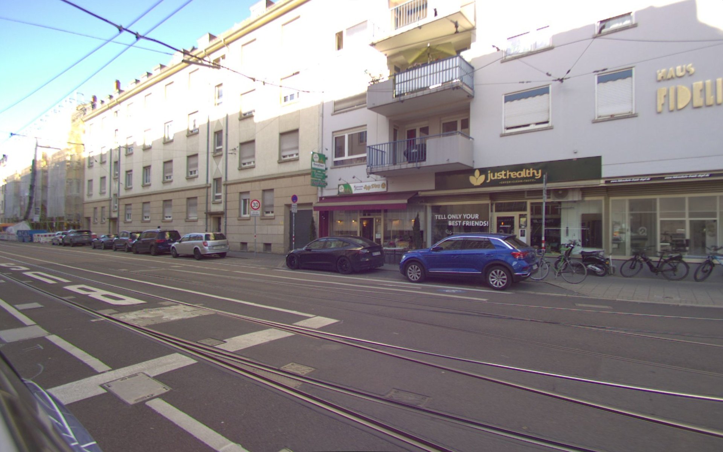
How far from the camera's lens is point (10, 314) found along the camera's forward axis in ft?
22.2

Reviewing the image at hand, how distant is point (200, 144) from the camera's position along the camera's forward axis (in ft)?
93.2

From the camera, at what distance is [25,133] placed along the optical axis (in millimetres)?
62187

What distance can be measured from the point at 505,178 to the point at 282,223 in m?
12.9

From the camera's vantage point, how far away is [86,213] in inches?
1754

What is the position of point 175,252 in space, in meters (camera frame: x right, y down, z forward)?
(-10.76, 1.60, 22.36)

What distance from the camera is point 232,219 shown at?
2544cm

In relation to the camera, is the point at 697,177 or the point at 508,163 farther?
the point at 508,163

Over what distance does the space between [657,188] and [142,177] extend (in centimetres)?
3747

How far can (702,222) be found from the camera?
11.8 meters

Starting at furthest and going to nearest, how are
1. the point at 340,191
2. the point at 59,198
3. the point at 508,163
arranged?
the point at 59,198 > the point at 340,191 > the point at 508,163

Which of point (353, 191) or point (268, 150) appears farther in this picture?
point (268, 150)

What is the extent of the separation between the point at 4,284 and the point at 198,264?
8189mm

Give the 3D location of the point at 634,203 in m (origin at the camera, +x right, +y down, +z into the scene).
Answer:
(9.61, -0.73, 12.96)

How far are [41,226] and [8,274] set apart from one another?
4901 cm

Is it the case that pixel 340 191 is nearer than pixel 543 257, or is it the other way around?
pixel 543 257

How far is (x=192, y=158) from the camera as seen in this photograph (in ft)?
96.5

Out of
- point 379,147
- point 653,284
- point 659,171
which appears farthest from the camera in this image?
point 379,147

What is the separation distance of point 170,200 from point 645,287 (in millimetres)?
31653

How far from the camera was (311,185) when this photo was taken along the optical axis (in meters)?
19.2

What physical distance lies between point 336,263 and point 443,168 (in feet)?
19.1

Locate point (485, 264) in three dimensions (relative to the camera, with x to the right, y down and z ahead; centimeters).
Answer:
(360, 106, 1045)

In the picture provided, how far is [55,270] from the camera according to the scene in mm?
14361
